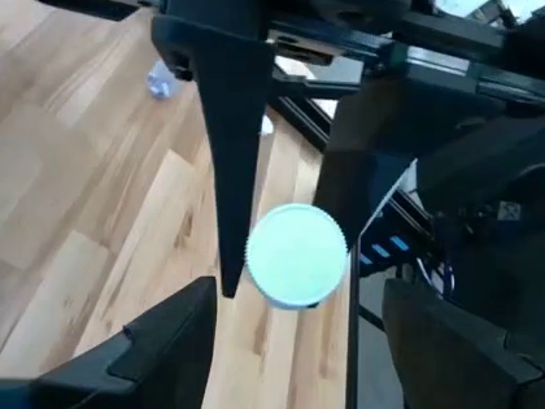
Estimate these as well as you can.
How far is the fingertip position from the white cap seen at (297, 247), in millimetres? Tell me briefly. approx 15mm
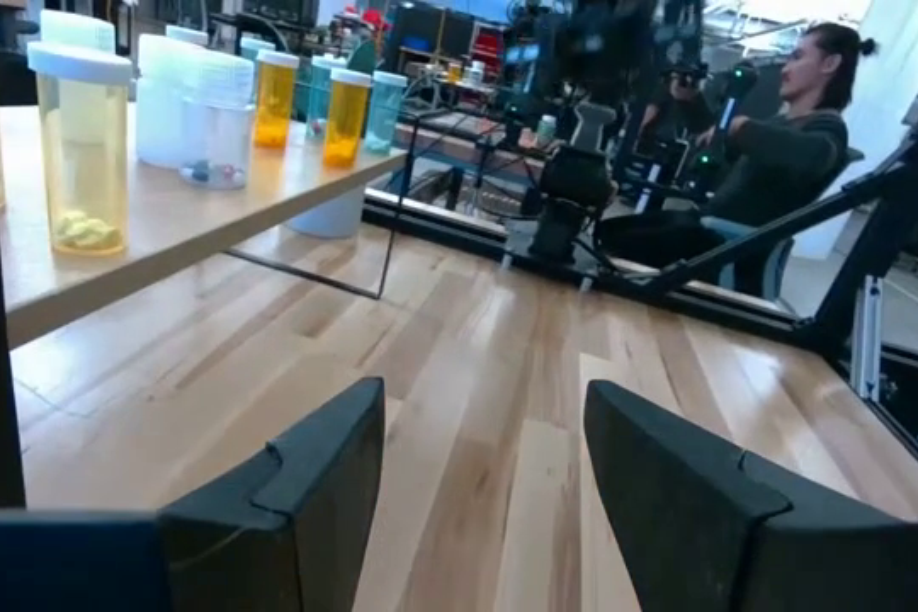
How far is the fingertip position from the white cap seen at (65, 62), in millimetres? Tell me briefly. approx 154mm
